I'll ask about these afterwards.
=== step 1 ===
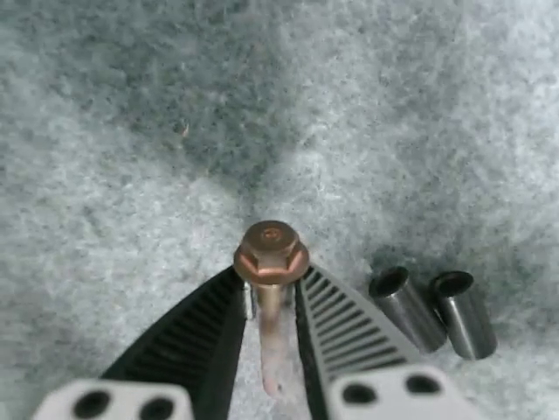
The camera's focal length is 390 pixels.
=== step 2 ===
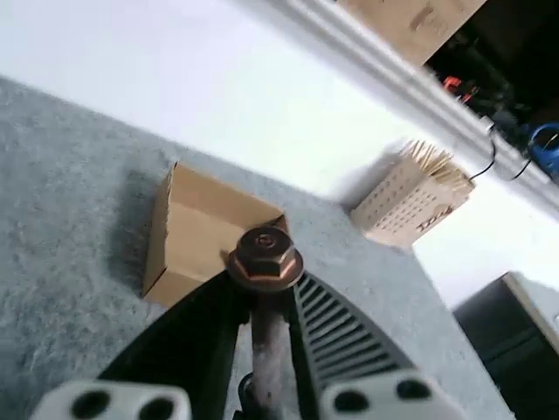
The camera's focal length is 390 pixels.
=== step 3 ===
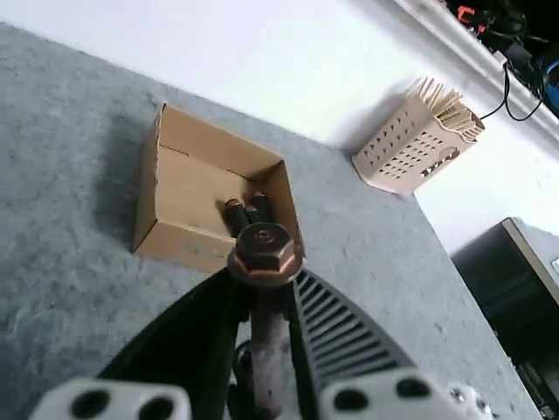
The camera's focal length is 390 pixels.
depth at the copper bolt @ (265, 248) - 10.8 centimetres
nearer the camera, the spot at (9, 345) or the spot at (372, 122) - The spot at (9, 345)
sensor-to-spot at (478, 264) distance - 130.1 centimetres
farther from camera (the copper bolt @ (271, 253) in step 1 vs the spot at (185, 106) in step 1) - The spot at (185, 106) in step 1
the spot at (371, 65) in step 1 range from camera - 14.6 centimetres
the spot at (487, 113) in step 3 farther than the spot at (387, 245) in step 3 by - 14.0 centimetres
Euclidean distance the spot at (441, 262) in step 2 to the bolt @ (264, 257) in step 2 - 101.1 centimetres
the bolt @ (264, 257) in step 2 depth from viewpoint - 10.7 centimetres
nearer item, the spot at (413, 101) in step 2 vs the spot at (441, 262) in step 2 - The spot at (413, 101) in step 2
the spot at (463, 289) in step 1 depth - 15.7 centimetres
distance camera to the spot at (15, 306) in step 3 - 25.3 centimetres
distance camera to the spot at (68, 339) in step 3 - 25.9 centimetres
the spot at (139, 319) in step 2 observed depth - 33.5 centimetres
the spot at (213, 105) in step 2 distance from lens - 53.2 centimetres
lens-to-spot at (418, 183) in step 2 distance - 65.7 centimetres
